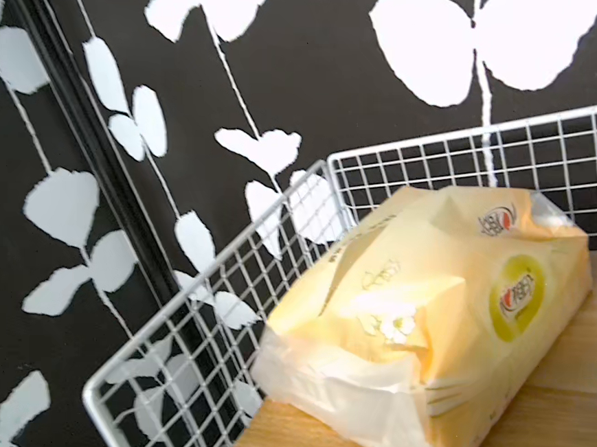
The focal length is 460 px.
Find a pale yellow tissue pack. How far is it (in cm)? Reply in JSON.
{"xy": [415, 327], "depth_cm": 15.7}
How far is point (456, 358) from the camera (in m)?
0.154
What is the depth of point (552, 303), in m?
0.184
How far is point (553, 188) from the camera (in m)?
0.309
